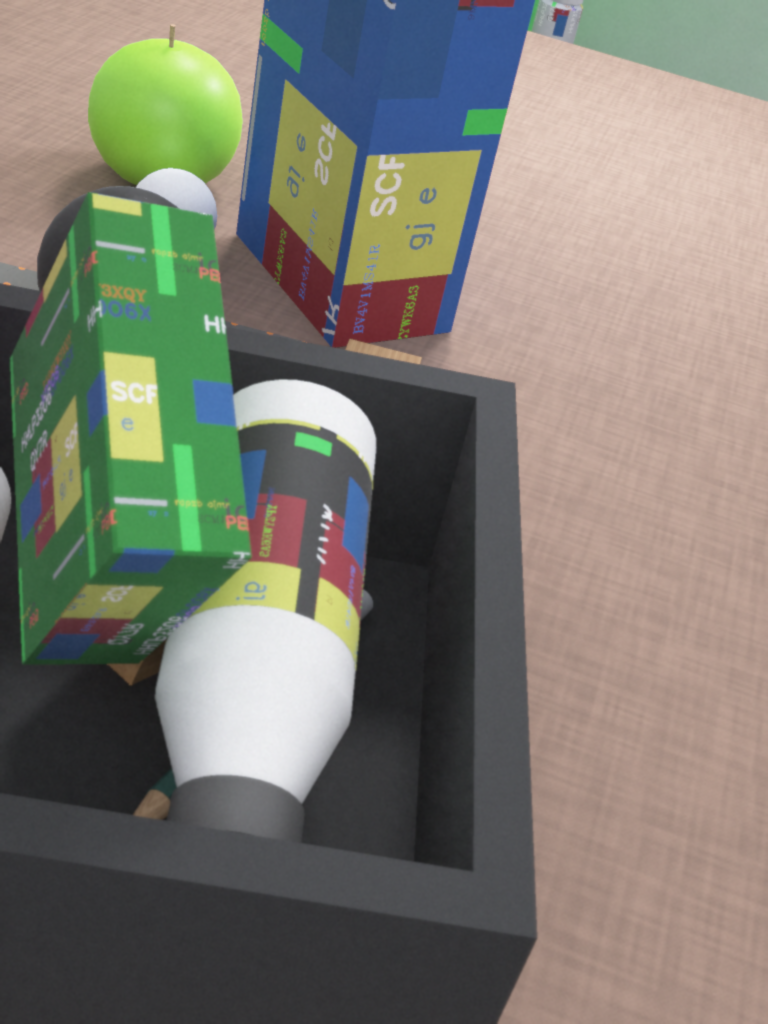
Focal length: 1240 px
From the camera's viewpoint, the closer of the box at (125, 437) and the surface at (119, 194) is the box at (125, 437).
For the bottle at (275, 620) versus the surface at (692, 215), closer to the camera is the bottle at (275, 620).
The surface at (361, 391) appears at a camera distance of 386 millimetres.
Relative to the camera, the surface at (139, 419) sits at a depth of 255 millimetres.
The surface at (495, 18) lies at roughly 470 millimetres from the camera.
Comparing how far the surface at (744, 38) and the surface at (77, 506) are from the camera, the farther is the surface at (744, 38).
